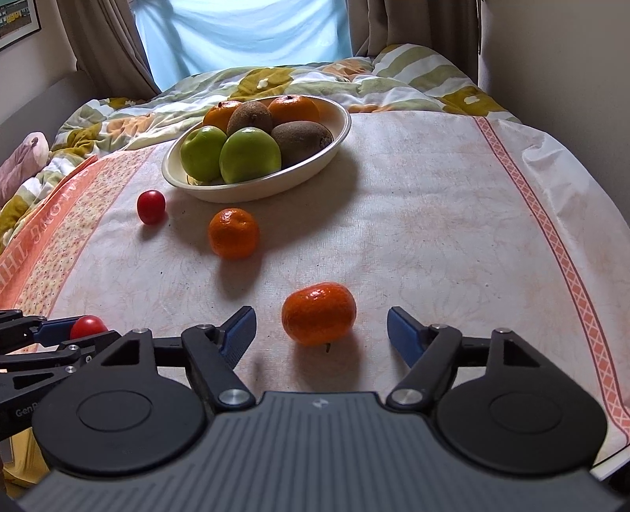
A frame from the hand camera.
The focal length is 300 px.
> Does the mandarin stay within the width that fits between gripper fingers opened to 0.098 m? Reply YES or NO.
YES
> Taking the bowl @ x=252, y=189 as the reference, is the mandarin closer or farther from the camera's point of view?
closer
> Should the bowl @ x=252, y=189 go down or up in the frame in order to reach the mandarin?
down
